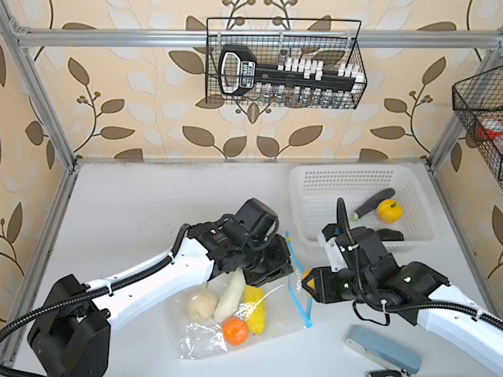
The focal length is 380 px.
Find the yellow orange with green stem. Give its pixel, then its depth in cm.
(389, 211), 102.8 cm
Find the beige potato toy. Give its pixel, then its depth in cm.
(202, 306), 87.1 cm
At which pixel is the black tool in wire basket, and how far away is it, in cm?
(241, 71), 85.5 cm
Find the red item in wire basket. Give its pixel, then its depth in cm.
(489, 129), 82.4 cm
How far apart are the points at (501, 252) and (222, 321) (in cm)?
73.3
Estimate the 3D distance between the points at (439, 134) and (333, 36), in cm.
51.7
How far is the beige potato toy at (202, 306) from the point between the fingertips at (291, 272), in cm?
22.3
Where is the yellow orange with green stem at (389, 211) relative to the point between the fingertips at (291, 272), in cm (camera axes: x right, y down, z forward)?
30.3, -12.0, 23.0
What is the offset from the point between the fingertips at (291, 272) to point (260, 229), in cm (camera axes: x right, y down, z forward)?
-7.8, -10.2, -15.4
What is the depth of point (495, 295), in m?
0.992
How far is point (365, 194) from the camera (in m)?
1.116
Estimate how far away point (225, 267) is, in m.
0.595
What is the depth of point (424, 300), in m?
0.532
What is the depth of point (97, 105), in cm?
110.6
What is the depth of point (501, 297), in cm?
97.6
